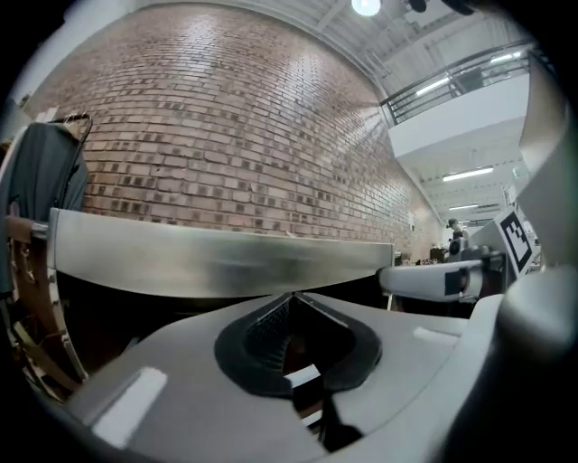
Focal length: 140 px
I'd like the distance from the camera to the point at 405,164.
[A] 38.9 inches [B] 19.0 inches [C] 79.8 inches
C
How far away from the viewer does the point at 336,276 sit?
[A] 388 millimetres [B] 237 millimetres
B
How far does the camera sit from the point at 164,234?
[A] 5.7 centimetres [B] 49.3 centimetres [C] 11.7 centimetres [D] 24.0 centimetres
C
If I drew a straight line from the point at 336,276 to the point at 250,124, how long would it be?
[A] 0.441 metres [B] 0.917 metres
B
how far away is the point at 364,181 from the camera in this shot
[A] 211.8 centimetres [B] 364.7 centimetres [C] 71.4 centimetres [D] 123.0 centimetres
D
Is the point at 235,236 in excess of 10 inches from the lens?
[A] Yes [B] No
B
